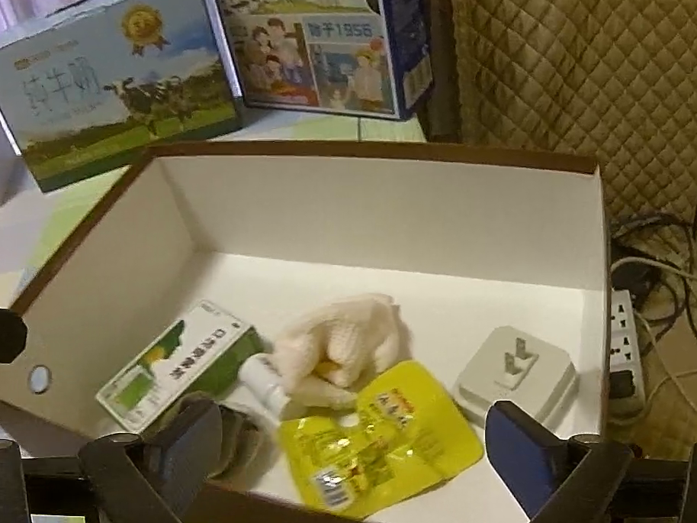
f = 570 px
The camera is separated from the white charger located at (x=518, y=367) by 0.326 meters.
Lengthwise, the yellow pouch located at (x=408, y=440) comes in at around 0.105 meters.
